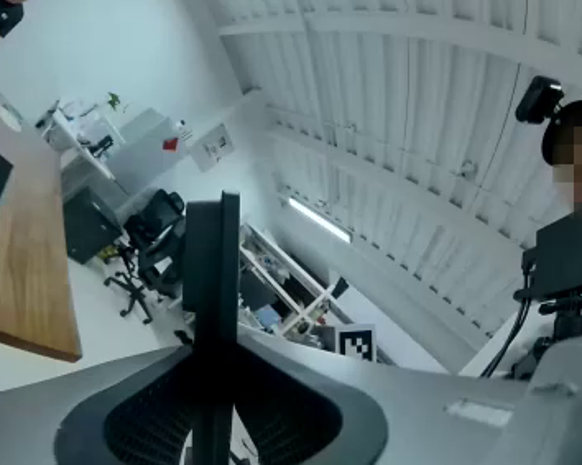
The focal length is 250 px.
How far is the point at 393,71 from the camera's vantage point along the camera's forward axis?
5.530ft

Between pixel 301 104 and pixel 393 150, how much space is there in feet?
3.740

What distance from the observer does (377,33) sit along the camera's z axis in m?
1.516

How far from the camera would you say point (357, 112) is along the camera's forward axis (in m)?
2.239

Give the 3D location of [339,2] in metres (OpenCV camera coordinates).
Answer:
(0.488, -1.623, 1.454)

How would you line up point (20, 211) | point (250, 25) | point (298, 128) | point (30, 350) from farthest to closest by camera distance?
point (298, 128)
point (250, 25)
point (20, 211)
point (30, 350)

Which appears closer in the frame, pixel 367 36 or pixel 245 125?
pixel 367 36

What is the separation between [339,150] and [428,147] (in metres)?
1.013

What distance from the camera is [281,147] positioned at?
3597mm

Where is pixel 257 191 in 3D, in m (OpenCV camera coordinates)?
(-0.526, -0.666, 4.001)

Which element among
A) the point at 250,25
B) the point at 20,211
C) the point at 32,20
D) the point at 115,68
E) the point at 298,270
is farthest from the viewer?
the point at 298,270

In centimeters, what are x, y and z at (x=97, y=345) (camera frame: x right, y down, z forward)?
(-118.4, 79.7, 122.2)

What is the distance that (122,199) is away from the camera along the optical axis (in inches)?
79.57

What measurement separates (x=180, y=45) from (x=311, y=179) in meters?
2.494

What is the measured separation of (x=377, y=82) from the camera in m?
1.861

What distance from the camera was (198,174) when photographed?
292.9 centimetres

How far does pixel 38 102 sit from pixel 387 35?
2914 millimetres

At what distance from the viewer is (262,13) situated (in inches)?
75.93

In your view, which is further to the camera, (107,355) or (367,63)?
(367,63)

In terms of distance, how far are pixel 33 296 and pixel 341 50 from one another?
238.8 centimetres

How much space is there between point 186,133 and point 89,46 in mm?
1383

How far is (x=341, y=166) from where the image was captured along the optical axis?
2.744 m
